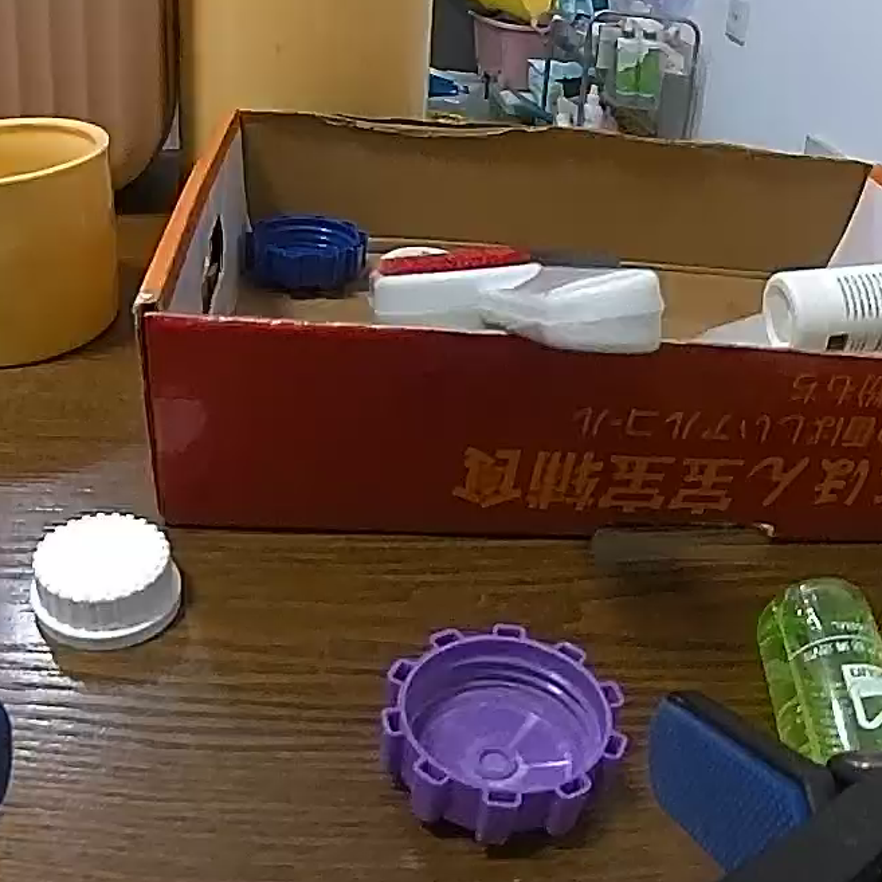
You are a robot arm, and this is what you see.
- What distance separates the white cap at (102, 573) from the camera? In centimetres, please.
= 25.5
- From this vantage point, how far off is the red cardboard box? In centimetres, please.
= 27.0
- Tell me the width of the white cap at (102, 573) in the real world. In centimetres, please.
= 3.9
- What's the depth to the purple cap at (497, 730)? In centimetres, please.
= 22.4
